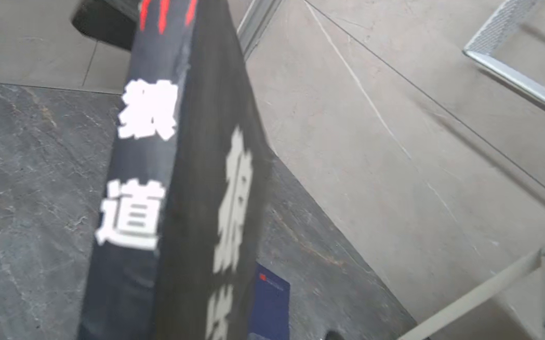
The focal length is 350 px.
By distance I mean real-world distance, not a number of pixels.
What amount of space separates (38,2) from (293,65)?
419 mm

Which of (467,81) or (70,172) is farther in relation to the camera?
(467,81)

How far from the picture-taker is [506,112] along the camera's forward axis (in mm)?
486

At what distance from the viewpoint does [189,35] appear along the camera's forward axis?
0.071 m

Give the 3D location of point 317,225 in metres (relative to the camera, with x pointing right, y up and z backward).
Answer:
(0.062, -0.077, -0.557)

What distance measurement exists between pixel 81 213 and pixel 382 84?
1.499 feet

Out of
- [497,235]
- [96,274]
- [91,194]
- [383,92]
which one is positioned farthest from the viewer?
[383,92]

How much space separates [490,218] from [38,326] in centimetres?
51.7

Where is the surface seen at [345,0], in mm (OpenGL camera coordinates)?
(115, 264, -588)

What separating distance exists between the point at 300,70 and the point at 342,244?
29.1 centimetres

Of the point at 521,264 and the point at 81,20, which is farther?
the point at 521,264

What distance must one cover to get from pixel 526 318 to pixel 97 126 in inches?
22.52

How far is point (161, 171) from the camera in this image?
0.208ft

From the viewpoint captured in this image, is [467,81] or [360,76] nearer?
[467,81]

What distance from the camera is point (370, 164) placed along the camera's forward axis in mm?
579

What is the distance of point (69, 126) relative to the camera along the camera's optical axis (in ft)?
1.252

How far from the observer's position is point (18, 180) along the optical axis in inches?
11.66

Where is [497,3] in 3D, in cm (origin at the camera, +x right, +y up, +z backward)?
(27.7, 19.9, -48.2)

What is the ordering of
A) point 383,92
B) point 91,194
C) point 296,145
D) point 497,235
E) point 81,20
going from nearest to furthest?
1. point 81,20
2. point 91,194
3. point 497,235
4. point 383,92
5. point 296,145

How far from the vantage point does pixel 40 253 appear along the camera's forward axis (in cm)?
26.6

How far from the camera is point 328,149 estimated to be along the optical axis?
2.027ft

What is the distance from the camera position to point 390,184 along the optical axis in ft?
1.855

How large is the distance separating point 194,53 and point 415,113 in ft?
1.707
